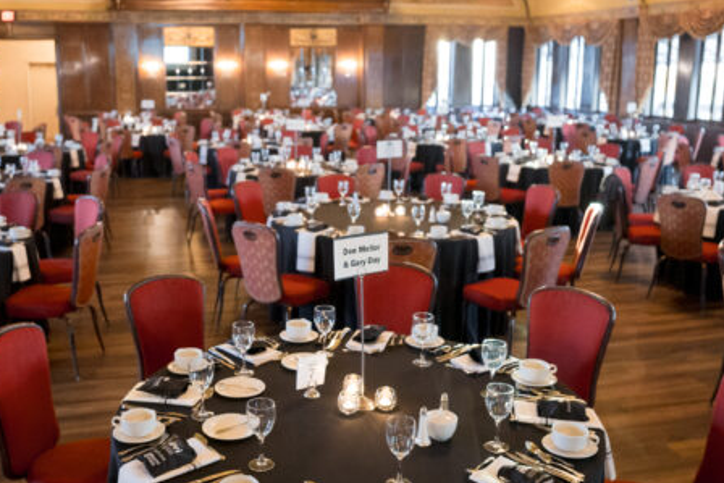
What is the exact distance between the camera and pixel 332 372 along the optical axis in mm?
3265

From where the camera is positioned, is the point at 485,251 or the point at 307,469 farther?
the point at 485,251

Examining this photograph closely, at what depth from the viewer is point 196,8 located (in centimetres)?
1854

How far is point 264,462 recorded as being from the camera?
2475 mm

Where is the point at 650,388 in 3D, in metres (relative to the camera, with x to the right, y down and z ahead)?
(1.90, 0.97, 5.29)

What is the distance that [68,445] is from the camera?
10.4 feet

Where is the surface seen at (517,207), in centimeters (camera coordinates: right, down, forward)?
(202, -45, 1024)

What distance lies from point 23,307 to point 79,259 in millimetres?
564

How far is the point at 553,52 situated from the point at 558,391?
18716 mm

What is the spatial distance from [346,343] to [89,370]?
257 cm

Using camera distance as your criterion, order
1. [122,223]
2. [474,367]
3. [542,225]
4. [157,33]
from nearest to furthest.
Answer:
[474,367] → [542,225] → [122,223] → [157,33]

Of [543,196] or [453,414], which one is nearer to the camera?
[453,414]

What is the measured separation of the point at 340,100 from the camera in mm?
20275

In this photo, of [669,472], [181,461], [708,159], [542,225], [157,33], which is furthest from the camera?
[157,33]

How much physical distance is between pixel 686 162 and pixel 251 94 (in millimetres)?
10635

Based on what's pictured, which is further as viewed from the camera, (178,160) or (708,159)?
(708,159)

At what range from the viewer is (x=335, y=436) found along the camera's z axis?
8.88 ft

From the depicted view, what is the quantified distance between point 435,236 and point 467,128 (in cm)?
928

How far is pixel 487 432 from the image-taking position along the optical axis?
2.79 meters

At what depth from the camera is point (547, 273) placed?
5.26 meters

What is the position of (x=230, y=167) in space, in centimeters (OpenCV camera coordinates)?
(-177, -99, 1003)

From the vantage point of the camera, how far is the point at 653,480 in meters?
4.11

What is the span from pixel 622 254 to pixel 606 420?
12.0 feet
